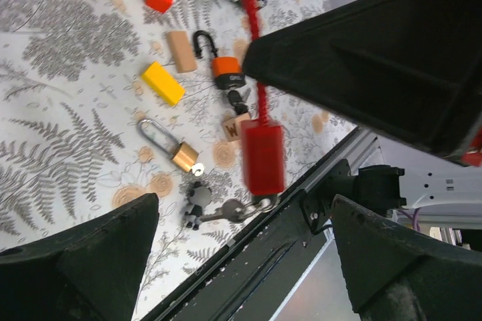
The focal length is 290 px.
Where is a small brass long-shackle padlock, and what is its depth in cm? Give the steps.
Pixel: (185, 154)
Edges: (142, 119), (202, 172)
Size in pixels = sqrt((202 - 142)^2 + (172 - 119)^2) = 80 px
True size: about 9.8 cm
Distance = focal length * true size / size in pixels = 290 * 9.8 / 80 = 35.5 cm
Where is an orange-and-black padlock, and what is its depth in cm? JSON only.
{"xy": [227, 73], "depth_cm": 40.1}
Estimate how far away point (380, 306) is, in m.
0.093
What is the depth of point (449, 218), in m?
0.747
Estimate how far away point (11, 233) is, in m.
0.238
